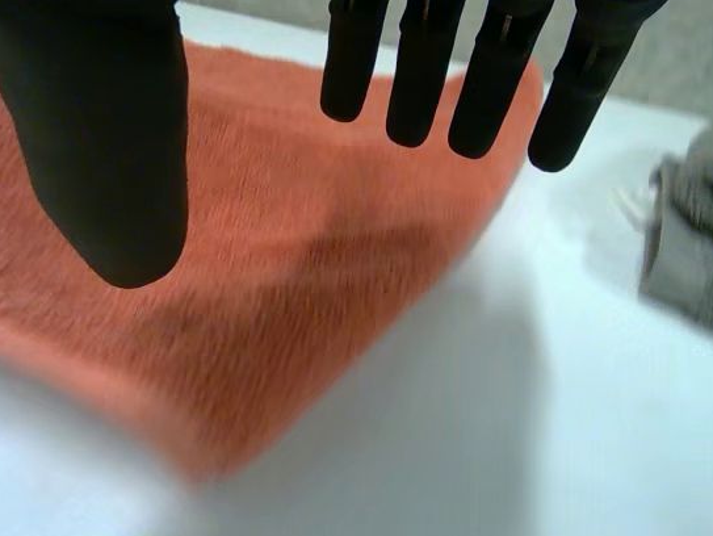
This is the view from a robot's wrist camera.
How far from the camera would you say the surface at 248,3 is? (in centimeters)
61.5
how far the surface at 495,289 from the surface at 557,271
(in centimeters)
4.0
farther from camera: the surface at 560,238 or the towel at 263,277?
surface at 560,238
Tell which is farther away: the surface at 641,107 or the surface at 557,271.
surface at 641,107
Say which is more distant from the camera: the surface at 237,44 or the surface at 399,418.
surface at 237,44
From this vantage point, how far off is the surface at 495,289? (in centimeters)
22.2
